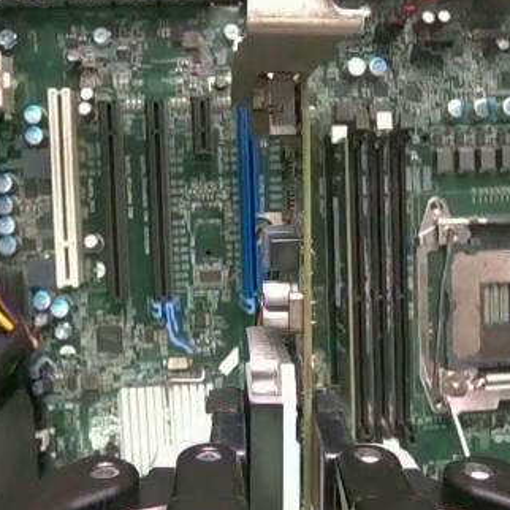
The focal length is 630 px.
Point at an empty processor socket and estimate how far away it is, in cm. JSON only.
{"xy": [498, 306], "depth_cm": 29.6}
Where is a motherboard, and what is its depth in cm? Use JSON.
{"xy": [195, 194], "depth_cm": 28.5}
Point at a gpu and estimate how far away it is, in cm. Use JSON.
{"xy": [274, 415], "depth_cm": 13.3}
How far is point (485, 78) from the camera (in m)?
0.291
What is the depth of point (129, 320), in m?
0.285
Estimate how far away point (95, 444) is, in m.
0.286
